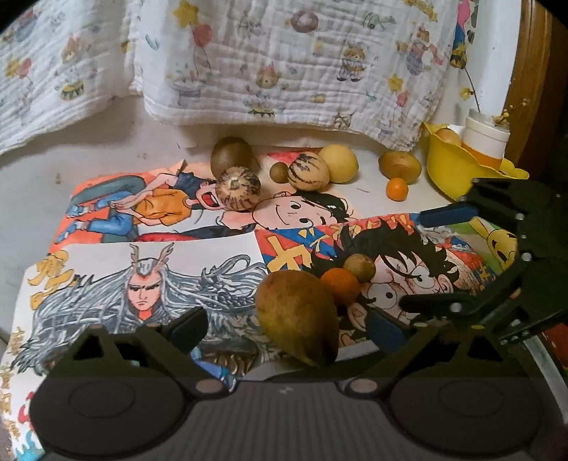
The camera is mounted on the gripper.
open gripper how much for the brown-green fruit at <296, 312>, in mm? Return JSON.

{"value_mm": 49}

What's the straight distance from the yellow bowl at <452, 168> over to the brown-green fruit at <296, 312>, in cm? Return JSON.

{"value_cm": 35.6}

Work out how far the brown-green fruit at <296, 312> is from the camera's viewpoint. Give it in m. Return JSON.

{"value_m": 0.151}

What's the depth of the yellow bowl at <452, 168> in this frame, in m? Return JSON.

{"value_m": 0.341}

